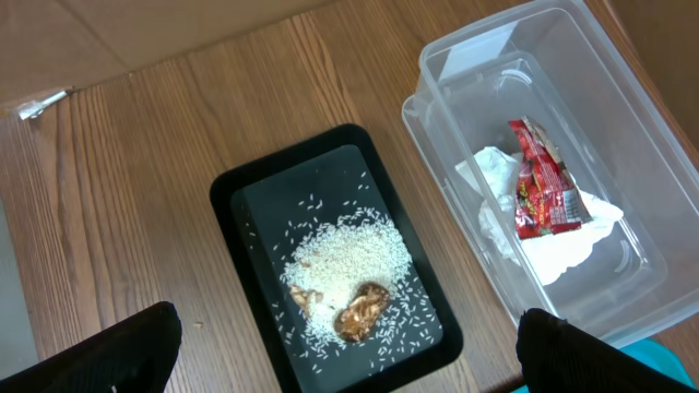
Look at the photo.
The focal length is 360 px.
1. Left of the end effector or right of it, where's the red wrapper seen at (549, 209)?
Right.
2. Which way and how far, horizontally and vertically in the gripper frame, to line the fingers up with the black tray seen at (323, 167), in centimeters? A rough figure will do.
Left by 3 cm; down by 8 cm.
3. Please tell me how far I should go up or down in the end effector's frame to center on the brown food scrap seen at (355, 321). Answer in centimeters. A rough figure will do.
Down by 21 cm.
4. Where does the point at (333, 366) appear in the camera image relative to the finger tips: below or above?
Below.
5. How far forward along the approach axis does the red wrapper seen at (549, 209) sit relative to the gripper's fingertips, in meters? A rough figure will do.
About 0.25 m.
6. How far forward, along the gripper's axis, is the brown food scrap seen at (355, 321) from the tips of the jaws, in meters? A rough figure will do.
About 0.21 m.
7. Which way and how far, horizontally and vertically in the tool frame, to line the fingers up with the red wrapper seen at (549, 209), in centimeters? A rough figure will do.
Right by 20 cm; down by 10 cm.
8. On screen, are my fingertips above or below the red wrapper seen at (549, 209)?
Below.
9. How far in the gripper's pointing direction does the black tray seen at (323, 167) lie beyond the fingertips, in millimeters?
About 325 mm.
